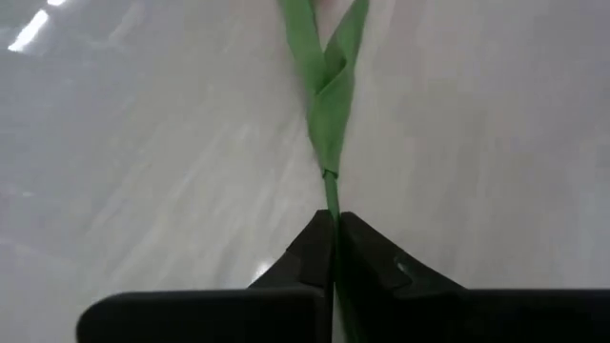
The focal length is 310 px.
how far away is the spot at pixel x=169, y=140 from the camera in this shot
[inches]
5.5 inches
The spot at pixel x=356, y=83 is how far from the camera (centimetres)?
14.2 centimetres
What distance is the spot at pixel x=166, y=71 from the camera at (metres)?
0.156 metres
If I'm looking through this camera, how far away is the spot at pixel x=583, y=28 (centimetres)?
14.3 centimetres
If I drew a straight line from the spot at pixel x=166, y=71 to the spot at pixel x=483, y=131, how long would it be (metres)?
0.151 metres
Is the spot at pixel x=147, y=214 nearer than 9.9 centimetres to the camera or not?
no
